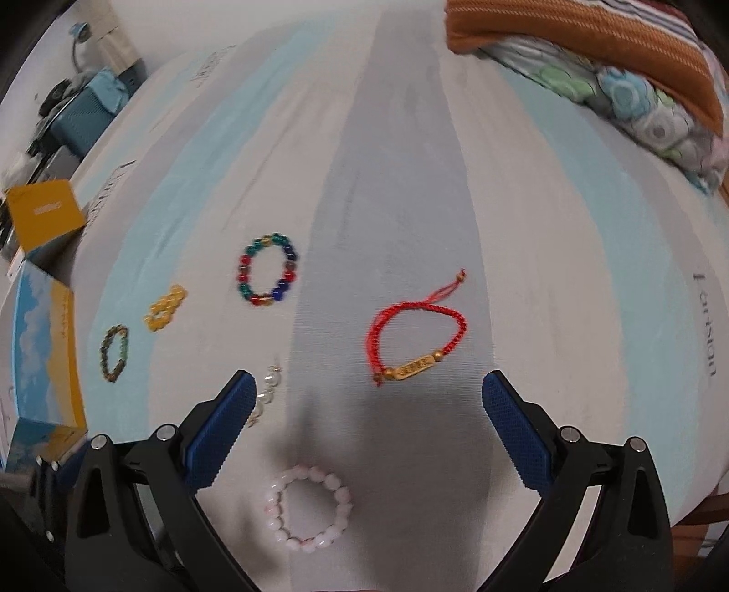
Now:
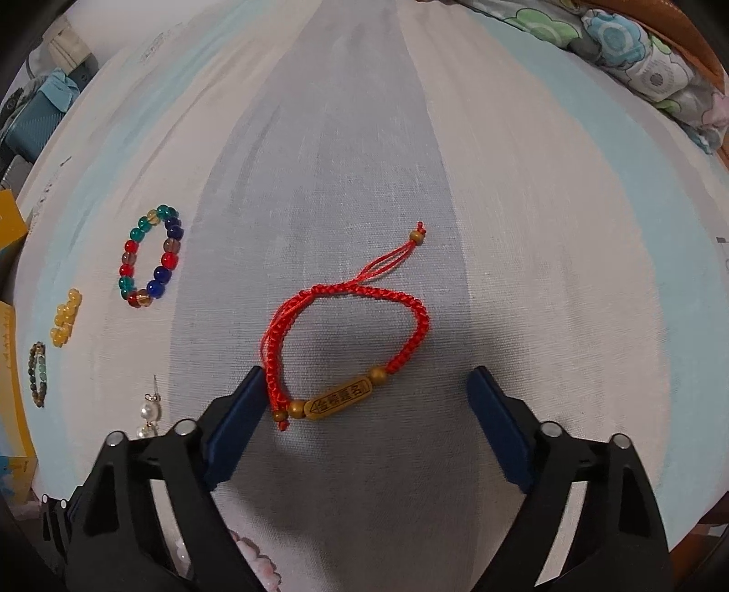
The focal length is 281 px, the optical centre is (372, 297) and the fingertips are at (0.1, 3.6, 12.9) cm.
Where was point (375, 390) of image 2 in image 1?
[435, 363]
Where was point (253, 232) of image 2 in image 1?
[356, 264]
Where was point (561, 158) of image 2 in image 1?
[560, 224]
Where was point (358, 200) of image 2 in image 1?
[425, 250]
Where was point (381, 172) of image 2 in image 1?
[439, 232]
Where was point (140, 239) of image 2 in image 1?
[253, 255]
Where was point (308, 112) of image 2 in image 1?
[384, 176]
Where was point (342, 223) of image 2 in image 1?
[416, 265]
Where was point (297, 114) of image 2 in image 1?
[376, 177]
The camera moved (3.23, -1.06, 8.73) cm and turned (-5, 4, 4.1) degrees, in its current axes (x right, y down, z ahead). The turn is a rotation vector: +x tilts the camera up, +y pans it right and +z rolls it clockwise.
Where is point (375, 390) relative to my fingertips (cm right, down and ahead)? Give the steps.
Match in image 1: (435, 363)
Lens distortion: small
With the camera's turn undone = (435, 363) rotated by (5, -4, -4.1) degrees = (417, 333)
Disparity in y = 333 - 390 = -57 px
Pixels from centre = 333 - 297 = 36 px
Depth = (focal length · move down - pixels from centre · move ahead) / disparity = (281 · (-1.06) - 36 · 8.73) / (-57) = (-297.86 - 314.28) / (-57) = -612.14 / (-57) = 10.7 cm
Right of the camera ≈ 0.1 cm
Down from the camera ≈ 3.7 cm
From the fingertips = (right, down, depth) - fingertips = (0.1, 3.7, 10.7) - (0.1, 3.6, 12.9) = (0.0, 0.1, -2.2) cm
Is that point where the fingertips would close? yes
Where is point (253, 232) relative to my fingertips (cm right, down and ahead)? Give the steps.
Match in image 1: (356, 264)
Lens distortion: too large to triangulate
Depth by eye ≈ 13.7 cm
Right of the camera ≈ -6.3 cm
Down from the camera ≈ -3.4 cm
From the fingertips = (right, down, depth) - fingertips = (-6.3, -3.4, 13.7) - (0.1, 3.6, 12.9) = (-6.4, -7.0, 0.8) cm
Is that point where the fingertips would close? no
